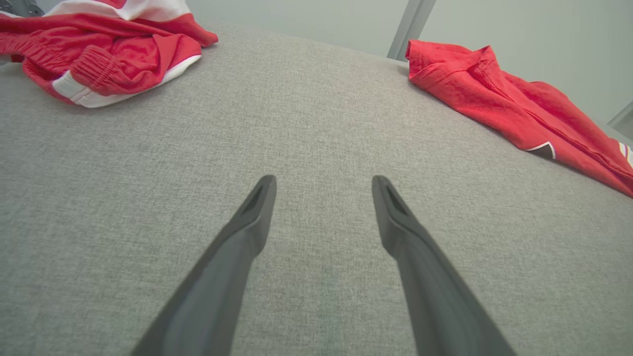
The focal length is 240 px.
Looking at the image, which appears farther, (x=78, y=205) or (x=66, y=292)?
(x=78, y=205)

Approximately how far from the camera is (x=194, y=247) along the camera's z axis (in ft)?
0.450

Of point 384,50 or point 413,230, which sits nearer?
point 413,230

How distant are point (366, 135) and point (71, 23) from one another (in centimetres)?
29.2

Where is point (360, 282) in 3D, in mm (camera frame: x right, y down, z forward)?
(27, 69, 146)

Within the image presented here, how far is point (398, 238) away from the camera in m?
0.077

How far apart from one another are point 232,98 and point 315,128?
0.083 m

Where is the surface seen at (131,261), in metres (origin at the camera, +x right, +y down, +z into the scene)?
(-0.100, 0.049, 0.127)

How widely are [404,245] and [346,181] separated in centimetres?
11.5

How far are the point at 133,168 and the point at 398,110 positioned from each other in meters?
0.253

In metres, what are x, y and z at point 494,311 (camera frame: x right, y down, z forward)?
(0.118, 0.093, 0.152)

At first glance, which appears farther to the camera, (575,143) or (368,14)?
(368,14)

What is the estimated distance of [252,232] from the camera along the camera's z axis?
7.9 centimetres

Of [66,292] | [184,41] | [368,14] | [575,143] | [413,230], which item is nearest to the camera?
[413,230]

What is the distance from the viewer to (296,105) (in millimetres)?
238

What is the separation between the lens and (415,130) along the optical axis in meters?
0.250

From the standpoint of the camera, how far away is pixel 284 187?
17.3 centimetres

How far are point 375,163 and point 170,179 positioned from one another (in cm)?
15.5

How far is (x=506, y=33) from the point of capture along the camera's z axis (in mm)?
684

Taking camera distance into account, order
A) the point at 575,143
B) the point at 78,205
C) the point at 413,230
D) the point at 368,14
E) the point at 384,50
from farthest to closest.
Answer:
the point at 384,50, the point at 368,14, the point at 575,143, the point at 78,205, the point at 413,230

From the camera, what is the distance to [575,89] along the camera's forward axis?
32.39 inches

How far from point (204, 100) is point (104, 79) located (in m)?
0.072

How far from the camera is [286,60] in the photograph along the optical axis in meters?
0.305
